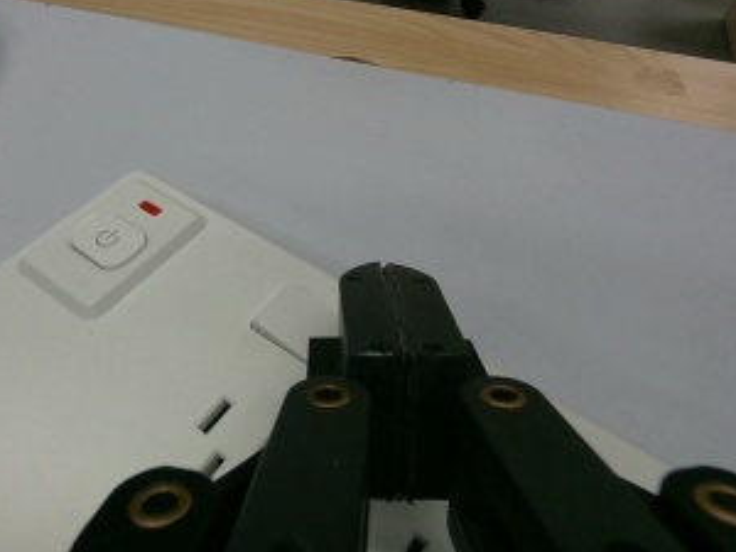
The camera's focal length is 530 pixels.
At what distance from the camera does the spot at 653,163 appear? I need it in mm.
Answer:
196 millimetres
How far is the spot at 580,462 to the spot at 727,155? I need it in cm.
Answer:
18.7 centimetres
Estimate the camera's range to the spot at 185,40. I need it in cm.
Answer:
23.4 centimetres
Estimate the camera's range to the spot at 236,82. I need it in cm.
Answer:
21.7 centimetres
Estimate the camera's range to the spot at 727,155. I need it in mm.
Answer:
201 millimetres
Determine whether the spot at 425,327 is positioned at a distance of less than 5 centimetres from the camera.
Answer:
No
